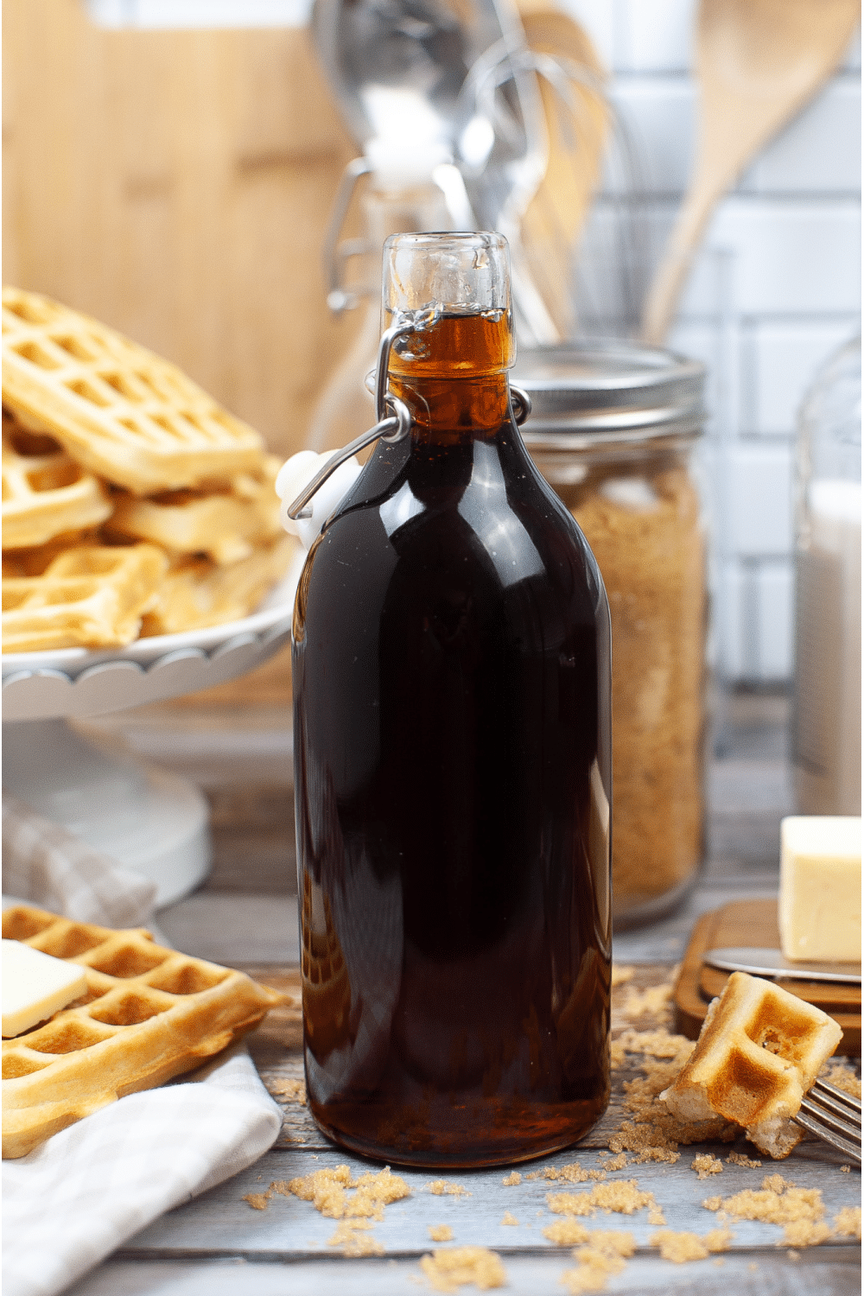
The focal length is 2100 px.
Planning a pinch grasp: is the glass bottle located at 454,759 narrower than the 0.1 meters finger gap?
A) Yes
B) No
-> A
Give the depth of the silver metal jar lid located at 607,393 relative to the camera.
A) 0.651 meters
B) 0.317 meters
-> A
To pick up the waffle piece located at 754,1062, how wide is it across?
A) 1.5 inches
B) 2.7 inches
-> A
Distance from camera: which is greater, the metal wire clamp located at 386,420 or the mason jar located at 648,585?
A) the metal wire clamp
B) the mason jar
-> B
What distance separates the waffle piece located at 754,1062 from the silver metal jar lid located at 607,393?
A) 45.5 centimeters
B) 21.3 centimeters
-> B
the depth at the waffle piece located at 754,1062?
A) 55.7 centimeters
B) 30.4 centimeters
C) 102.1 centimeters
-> A
